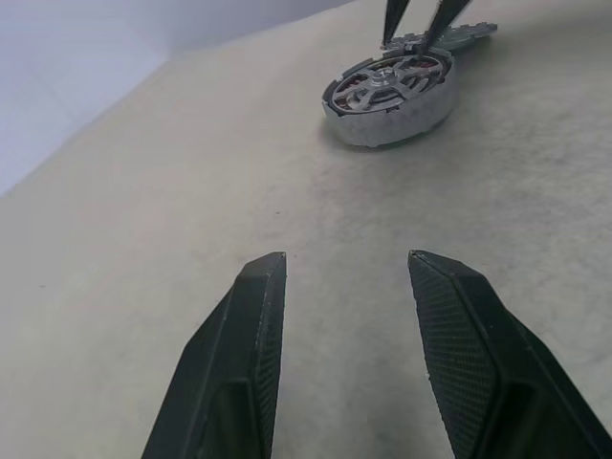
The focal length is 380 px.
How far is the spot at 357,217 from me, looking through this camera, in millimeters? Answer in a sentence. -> The range from the camera to the spot at 357,217 is 201 mm.
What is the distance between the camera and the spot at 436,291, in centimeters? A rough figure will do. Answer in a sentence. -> The spot at 436,291 lies at roughly 8 cm from the camera.
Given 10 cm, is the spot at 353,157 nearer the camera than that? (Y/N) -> N.
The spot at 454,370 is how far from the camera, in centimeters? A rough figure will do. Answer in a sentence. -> The distance from the camera to the spot at 454,370 is 8 cm.
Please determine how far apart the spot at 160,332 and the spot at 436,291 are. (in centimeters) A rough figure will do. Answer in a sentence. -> The spot at 160,332 and the spot at 436,291 are 15 cm apart.
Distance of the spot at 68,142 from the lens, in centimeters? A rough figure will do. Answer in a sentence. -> Looking through the camera, the spot at 68,142 is about 53 cm away.
